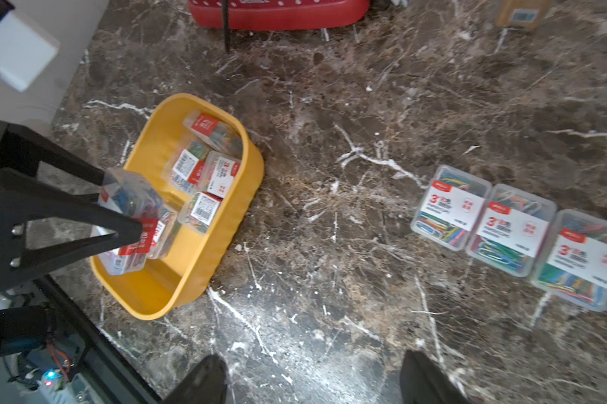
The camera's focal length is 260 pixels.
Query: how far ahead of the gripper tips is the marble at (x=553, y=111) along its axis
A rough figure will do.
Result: 22 cm ahead.
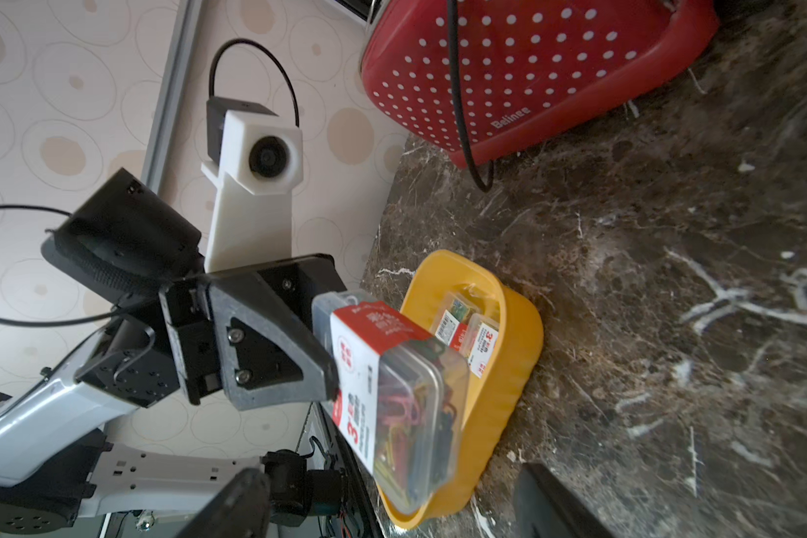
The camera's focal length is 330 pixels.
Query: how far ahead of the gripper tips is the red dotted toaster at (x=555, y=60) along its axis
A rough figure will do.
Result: 24 cm ahead.
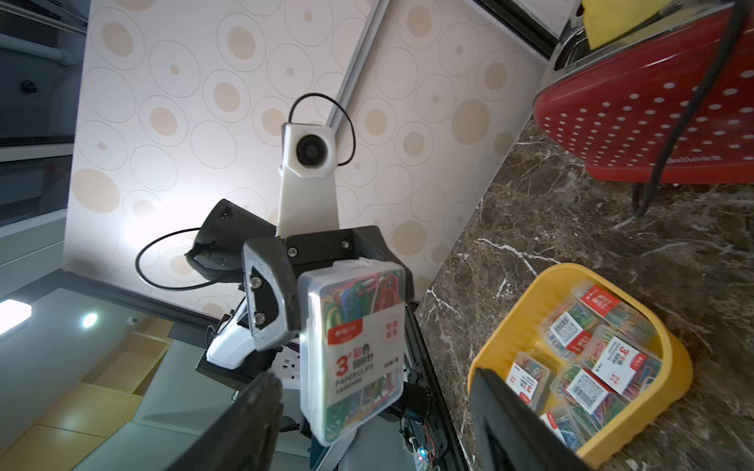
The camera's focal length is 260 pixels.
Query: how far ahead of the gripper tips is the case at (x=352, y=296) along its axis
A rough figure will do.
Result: 3 cm ahead.
